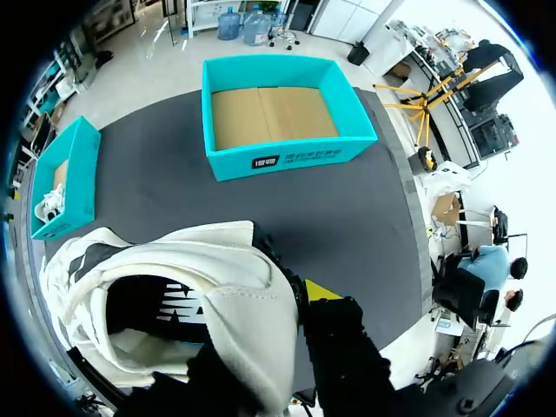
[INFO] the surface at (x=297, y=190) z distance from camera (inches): 17.7
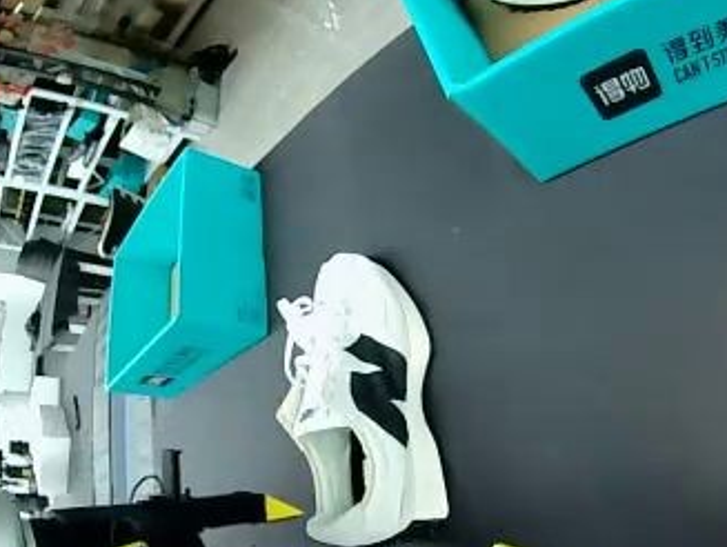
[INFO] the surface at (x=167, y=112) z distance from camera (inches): 119.6
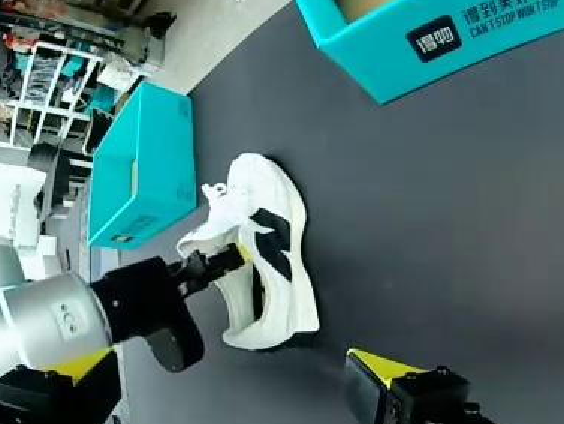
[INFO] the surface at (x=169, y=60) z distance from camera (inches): 111.0
